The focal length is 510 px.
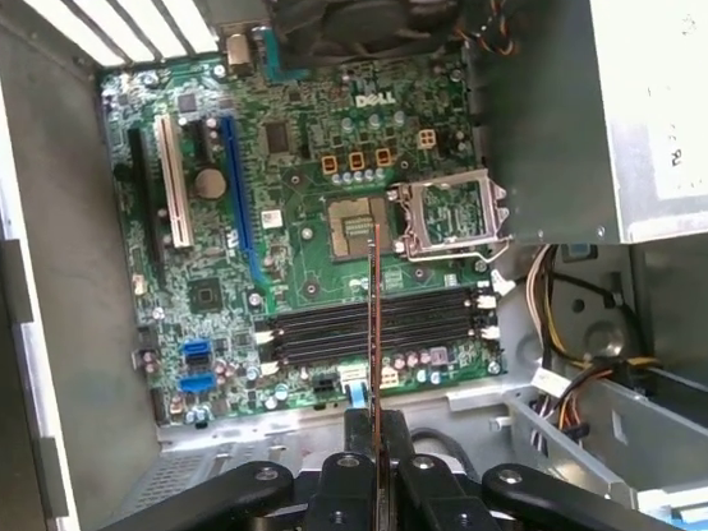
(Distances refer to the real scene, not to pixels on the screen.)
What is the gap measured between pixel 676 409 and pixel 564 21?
20.1 centimetres

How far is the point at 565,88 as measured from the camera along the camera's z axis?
23.7cm

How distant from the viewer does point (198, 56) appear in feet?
1.088

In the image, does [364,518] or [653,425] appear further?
[653,425]

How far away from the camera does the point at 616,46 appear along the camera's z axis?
208mm

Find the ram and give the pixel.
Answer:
(373, 323)

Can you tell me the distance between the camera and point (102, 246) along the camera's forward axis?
30.7 cm

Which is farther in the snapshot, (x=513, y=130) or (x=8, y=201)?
(x=513, y=130)

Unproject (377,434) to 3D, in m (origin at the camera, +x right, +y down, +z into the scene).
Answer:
(0.007, 0.050, 0.147)

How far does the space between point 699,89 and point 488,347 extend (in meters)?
0.200

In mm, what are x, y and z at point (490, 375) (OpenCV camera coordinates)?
(96, 78, 358)

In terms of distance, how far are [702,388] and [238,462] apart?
27.7 centimetres

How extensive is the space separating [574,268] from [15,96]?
1.178ft

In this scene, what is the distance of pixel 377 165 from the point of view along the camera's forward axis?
34.4 centimetres

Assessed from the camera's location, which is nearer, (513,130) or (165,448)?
(513,130)

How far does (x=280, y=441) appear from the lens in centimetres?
34.9

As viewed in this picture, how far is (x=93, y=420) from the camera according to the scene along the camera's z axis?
26.6 cm

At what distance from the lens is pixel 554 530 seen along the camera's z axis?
0.317ft
